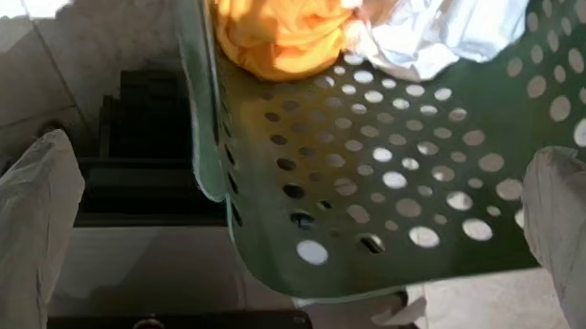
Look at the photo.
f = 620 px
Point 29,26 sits 60.4 centimeters from the camera.
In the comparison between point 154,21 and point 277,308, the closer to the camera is point 277,308.
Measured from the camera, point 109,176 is 45.4 centimeters away.
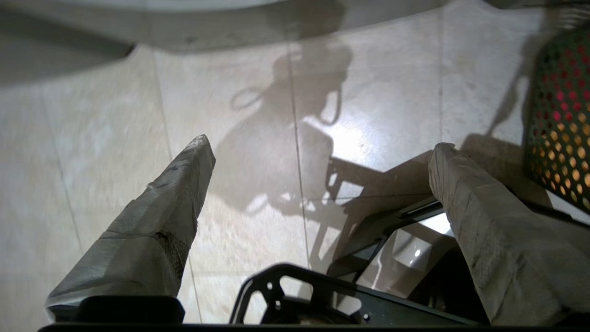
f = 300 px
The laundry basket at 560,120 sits 54.8 centimeters from the camera.
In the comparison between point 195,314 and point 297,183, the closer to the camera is point 297,183.
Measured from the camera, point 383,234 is 53.2 centimeters away.
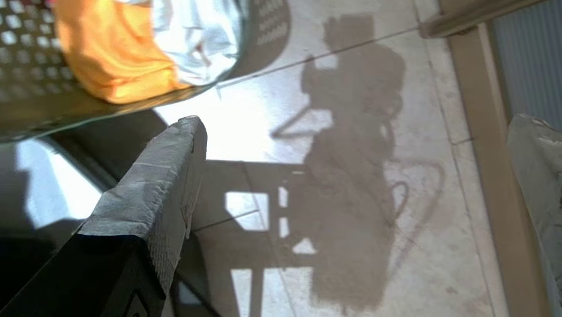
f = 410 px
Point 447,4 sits 61.3 centimeters from the camera.
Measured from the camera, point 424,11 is 62.7 centimeters away.
